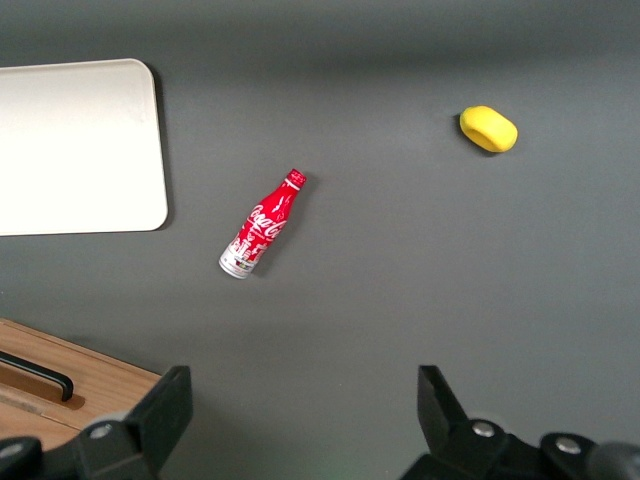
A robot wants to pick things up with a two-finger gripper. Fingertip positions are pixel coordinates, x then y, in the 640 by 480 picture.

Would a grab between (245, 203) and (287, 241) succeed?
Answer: Yes

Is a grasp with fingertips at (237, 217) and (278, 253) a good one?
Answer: Yes

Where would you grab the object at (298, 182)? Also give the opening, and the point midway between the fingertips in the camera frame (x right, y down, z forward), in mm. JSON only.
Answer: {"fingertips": [[247, 209], [284, 237]], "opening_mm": 72, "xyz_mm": [-91, -27, 601]}

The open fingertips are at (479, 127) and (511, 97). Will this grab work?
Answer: No

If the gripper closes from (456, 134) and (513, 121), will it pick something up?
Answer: Yes

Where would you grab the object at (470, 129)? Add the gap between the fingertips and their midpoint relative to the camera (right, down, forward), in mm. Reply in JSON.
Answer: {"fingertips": [[472, 149], [499, 110]], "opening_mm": 67, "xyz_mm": [238, -162, 566]}

